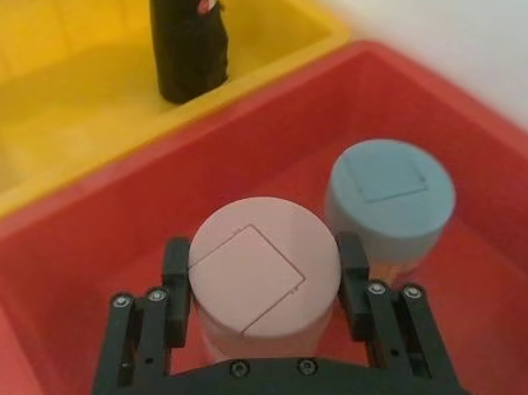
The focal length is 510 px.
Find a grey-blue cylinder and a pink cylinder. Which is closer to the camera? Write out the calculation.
Grey-blue cylinder: pixel (389, 195), depth: about 20.1 cm
Pink cylinder: pixel (264, 266), depth: about 17.1 cm
Depths: 17.1 < 20.1
Answer: pink cylinder
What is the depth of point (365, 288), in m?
0.15
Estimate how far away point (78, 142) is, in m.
0.33
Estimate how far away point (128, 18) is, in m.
0.39
